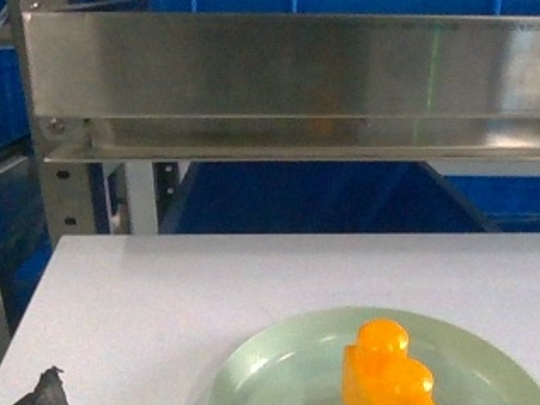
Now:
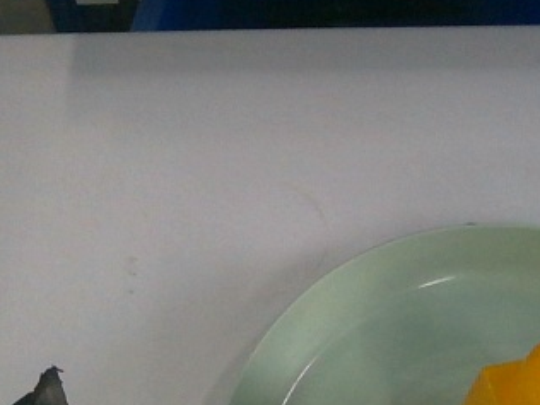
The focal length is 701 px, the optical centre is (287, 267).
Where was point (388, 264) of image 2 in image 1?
[305, 330]
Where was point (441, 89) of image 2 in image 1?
[341, 261]
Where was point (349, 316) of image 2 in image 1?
[283, 354]
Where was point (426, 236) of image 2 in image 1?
[326, 316]
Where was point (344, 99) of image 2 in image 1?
[284, 266]
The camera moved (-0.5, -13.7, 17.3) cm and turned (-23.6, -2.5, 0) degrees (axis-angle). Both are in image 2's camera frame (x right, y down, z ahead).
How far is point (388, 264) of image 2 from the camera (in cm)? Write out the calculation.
In image 1: (305, 330)
Lens distortion: small
Without the rotation = (305, 330) rotated by (23.6, 2.5, 0) degrees = (338, 33)
Disparity in y = 33 − 264 = -231 px
Pixels from centre = 33 − 267 = -234 px
Depth = (focal length × move down − pixels from centre × move ahead) ÷ disparity = (701 × (-13.7) − (-234) × 17.3) ÷ (-231) = (-9603.7 − (-4048.2)) ÷ (-231) = -5555.5 ÷ (-231) = 24.0 cm
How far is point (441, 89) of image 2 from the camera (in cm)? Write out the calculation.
In image 1: (341, 261)
Lens distortion: small
Without the rotation = (341, 261) rotated by (23.6, 2.5, 0) degrees = (379, -47)
Disparity in y = -47 − 89 = -136 px
Pixels from centre = -47 − 267 = -314 px
Depth = (focal length × move down − pixels from centre × move ahead) ÷ disparity = (701 × (-13.7) − (-314) × 17.3) ÷ (-136) = (-9603.7 − (-5432.2)) ÷ (-136) = -4171.5 ÷ (-136) = 30.7 cm
